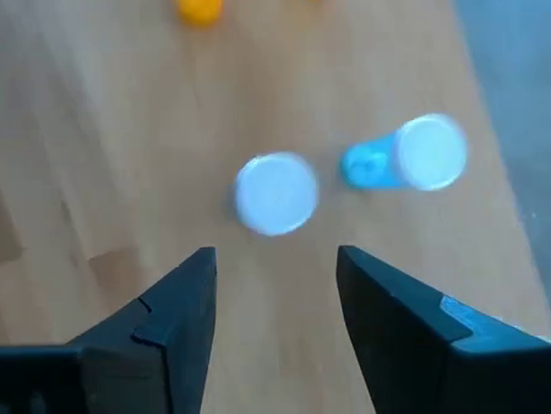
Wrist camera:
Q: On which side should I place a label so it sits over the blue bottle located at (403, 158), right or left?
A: right
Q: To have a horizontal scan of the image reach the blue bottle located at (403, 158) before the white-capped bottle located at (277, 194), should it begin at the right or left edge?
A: right
